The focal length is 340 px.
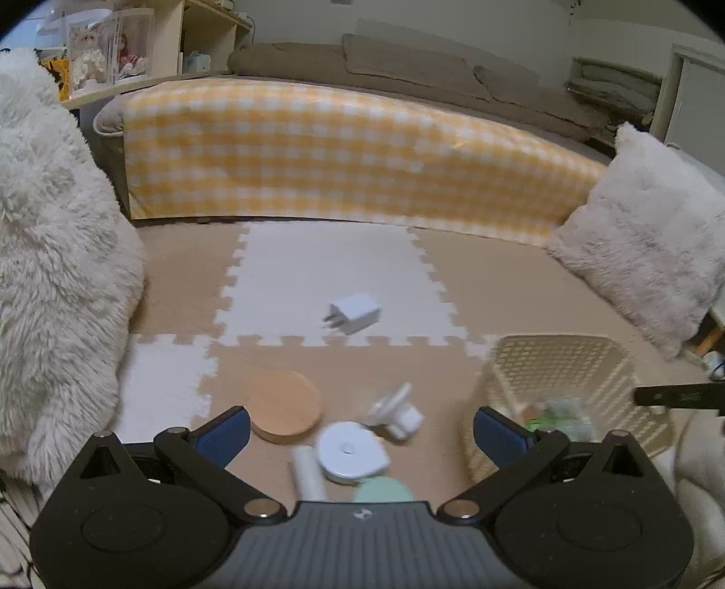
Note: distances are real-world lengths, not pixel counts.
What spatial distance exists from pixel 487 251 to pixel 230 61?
144.6 cm

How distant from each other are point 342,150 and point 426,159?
138mm

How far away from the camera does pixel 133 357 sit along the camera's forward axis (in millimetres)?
305

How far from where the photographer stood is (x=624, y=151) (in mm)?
467

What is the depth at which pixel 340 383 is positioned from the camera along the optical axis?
328 mm

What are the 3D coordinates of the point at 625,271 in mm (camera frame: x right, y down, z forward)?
(493, -110, 477)

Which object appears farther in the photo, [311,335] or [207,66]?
[207,66]

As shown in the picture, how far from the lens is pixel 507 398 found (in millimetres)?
199

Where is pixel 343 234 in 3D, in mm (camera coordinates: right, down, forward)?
(-28, -160, 548)

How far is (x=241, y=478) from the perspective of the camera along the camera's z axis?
0.794ft

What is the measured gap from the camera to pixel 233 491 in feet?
0.219

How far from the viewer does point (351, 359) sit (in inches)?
13.96

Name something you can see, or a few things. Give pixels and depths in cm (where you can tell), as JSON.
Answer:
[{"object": "mint disc", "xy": [383, 492], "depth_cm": 23.8}, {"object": "fluffy white pillow", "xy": [648, 245]}, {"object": "cork coaster", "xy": [286, 408], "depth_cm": 27.8}, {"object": "white tube", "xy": [308, 471], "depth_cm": 23.3}, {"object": "white charger", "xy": [354, 313], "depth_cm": 37.0}, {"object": "fluffy blanket", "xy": [50, 272]}]

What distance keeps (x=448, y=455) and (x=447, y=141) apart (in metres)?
0.462

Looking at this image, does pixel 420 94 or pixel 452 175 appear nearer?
pixel 452 175

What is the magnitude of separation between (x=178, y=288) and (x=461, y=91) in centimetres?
163.5

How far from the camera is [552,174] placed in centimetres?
51.9

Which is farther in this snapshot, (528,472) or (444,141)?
(444,141)
